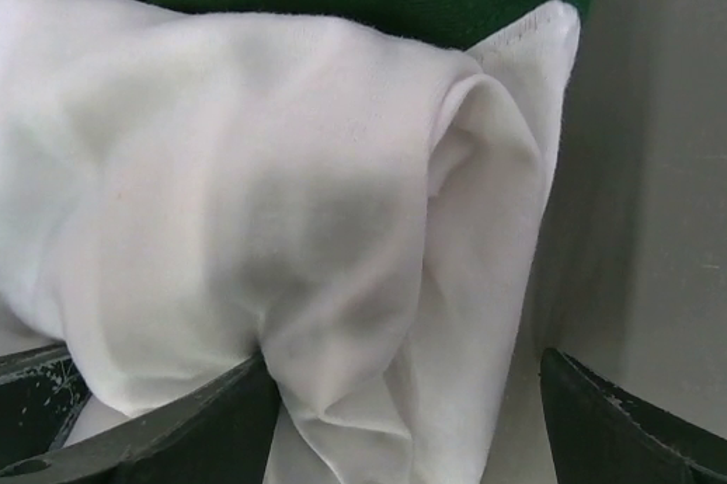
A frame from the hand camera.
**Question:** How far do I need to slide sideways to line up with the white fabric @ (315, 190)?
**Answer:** 1.7 cm left

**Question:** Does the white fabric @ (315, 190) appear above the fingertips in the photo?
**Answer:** yes

